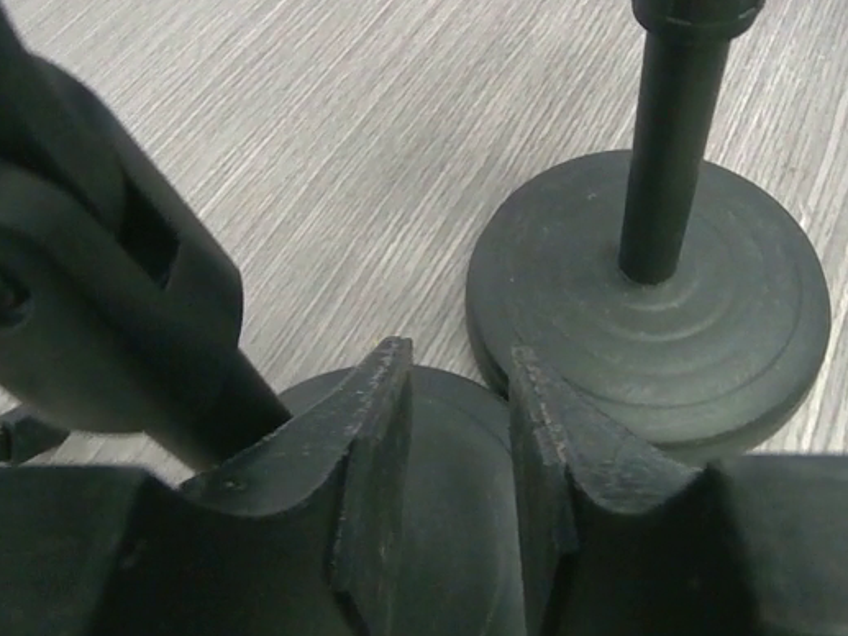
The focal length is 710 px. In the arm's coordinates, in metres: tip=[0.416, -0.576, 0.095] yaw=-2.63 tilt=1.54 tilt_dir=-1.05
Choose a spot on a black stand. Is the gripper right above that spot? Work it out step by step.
Black stand: at (676, 315)
Where the gripper would land: (483, 462)
Error right in the picture ≈ 0.056 m
Error up in the picture ≈ 0.035 m
Picture right, in the arm's axes = (cos(yaw), sin(yaw)) = (cos(-2.63), sin(-2.63)) = (-0.872, -0.490)
Picture up, in the arm's axes = (-sin(yaw), cos(yaw)) = (0.490, -0.872)
Move = error right × picture right + error up × picture up = 0.056 × (-0.872, -0.490) + 0.035 × (0.490, -0.872) = (-0.032, -0.058) m
Target = tip + move = (0.416, -0.576) + (-0.032, -0.058) = (0.384, -0.634) m
Length of the move = √((-0.032)² + (-0.058)²) = 0.066 m
Lined up (within 0.02 m)? 0.066 ≥ 0.02, so no
